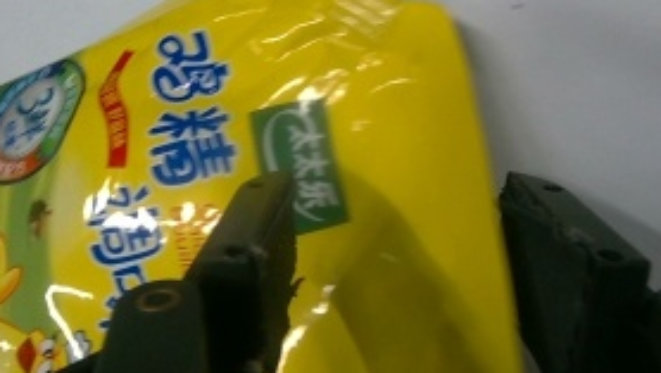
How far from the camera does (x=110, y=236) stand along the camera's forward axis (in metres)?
0.132

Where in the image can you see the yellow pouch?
(200, 226)

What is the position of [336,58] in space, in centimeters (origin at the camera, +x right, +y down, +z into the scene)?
(0.1, -2.9, 11.6)

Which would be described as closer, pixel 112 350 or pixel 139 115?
pixel 112 350

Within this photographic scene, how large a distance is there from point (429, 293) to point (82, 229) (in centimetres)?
9.3

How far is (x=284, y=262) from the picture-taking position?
3.43 inches

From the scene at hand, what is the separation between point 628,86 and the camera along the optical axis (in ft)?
0.409

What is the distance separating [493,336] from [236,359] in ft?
0.140

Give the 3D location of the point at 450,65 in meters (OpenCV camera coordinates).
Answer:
(0.026, -0.026, 0.109)

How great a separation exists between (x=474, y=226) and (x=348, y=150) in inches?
1.13

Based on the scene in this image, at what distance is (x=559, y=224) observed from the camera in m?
0.079

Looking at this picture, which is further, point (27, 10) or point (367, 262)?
point (27, 10)

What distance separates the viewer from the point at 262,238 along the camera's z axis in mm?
77

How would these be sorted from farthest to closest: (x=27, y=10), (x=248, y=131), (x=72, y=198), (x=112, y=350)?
(x=27, y=10) > (x=72, y=198) > (x=248, y=131) > (x=112, y=350)

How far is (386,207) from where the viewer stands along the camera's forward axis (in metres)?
0.096

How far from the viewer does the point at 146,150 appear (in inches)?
5.32

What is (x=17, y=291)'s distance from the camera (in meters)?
0.137
